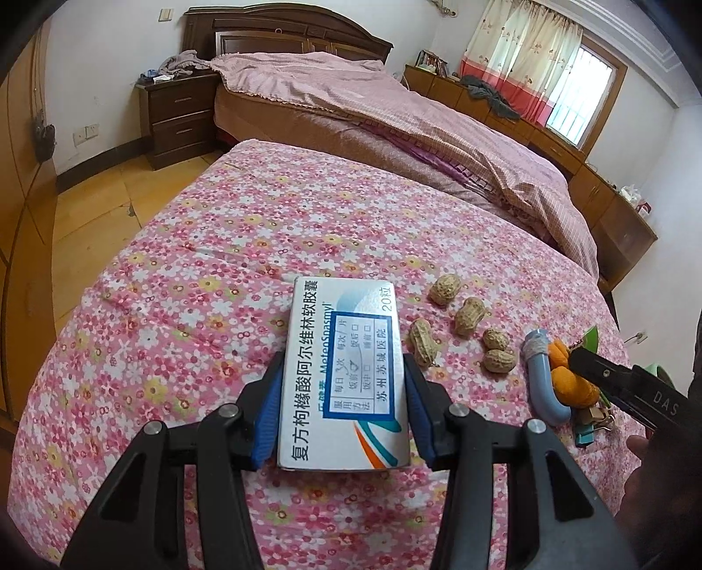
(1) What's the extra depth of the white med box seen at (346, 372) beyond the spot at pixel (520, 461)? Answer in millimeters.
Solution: 46 millimetres
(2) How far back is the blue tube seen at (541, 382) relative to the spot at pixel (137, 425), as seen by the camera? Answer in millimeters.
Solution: 53 millimetres
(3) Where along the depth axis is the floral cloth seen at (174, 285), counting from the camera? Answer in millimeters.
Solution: 131 millimetres
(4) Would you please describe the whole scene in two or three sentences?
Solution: A black gripper holds a white medicine box above a surface covered with a pink floral cloth, where some peanuts and a few colourful items also lie. Behind it is a bedroom with a wooden-framed bed, a dark nightstand and a window with patterned curtains.
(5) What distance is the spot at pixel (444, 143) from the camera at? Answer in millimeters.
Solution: 664 millimetres
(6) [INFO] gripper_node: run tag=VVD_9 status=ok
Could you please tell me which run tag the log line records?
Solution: The run tag is VVD_9.
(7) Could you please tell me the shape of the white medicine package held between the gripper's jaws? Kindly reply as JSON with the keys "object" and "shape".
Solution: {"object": "medicine package", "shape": "rectangular box"}
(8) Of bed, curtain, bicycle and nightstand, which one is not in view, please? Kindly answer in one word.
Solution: Bicycle
